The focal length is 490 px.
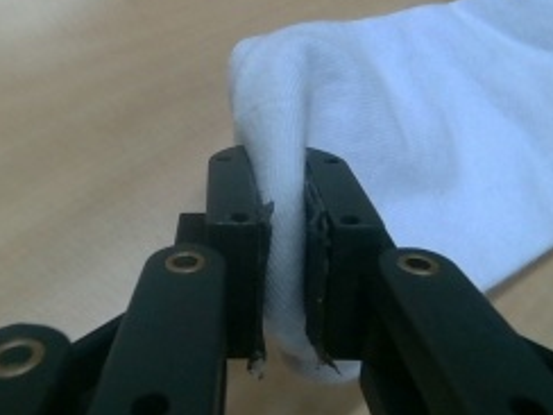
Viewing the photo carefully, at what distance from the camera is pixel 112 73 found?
17.1 centimetres

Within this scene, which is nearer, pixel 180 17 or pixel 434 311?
pixel 434 311

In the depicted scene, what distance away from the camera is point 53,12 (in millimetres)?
178

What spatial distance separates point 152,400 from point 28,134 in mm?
133

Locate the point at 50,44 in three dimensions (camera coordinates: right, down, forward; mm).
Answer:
(-82, -59, 172)

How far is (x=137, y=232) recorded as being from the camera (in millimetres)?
149

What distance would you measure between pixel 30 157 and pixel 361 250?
0.396 feet

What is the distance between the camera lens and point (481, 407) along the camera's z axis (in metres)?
0.051

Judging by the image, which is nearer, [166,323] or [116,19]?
[166,323]

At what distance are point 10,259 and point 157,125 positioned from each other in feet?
0.207

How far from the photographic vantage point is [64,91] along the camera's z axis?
0.165m

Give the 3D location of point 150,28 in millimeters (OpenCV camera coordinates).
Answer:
(-48, -68, 183)

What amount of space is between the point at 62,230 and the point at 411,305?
0.114 m

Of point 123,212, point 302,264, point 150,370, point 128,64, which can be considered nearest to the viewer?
point 150,370

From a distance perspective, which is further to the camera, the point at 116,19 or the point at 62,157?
the point at 116,19

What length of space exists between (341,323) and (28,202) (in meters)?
0.111

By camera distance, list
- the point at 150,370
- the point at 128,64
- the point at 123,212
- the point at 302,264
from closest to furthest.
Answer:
1. the point at 150,370
2. the point at 302,264
3. the point at 123,212
4. the point at 128,64

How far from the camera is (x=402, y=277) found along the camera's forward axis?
71 millimetres

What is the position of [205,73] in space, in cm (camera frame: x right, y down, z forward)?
(-2.6, -4.9, 17.8)

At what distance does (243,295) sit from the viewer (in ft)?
0.264

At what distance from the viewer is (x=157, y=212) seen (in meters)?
0.153

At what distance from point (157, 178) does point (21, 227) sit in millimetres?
44

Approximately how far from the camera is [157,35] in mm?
182
